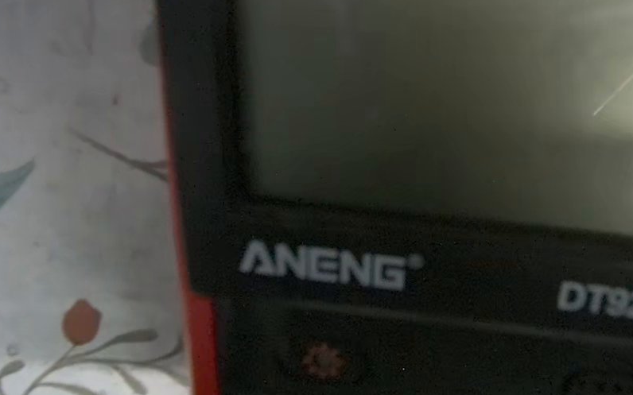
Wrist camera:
<question>is pixel <91, 191> closer than 0.28 metres to the camera
[1] No
[2] Yes</question>
<answer>2</answer>
<question>What distance separates pixel <269, 246> from the camera?
[1] 0.049 metres
[2] 0.073 metres</question>
<answer>2</answer>
<question>What's the spatial distance between pixel <152, 291> and pixel <618, 355>?
[1] 0.065 metres
[2] 0.046 metres
[3] 0.091 metres</question>
<answer>3</answer>
<question>For pixel <312, 311> and pixel <152, 291>, which is farther from the camera?
[1] pixel <312, 311>
[2] pixel <152, 291></question>
<answer>2</answer>
